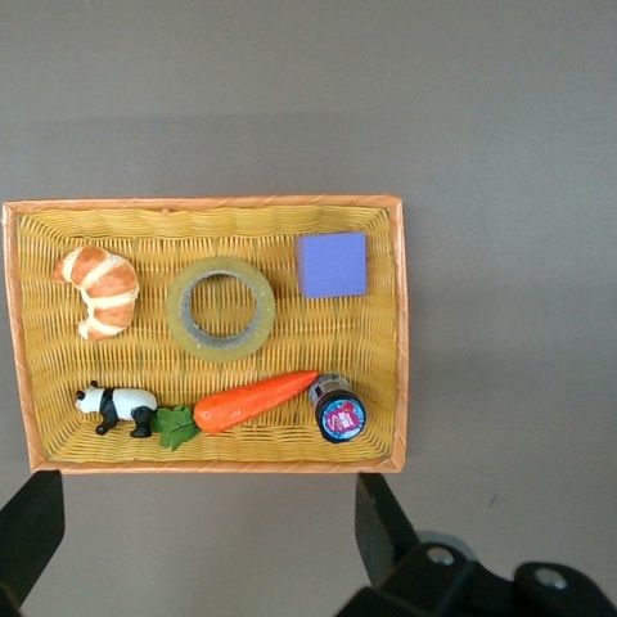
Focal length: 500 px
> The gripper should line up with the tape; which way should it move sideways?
left
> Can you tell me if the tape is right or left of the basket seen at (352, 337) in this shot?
left
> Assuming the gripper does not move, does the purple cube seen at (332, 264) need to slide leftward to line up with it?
Yes
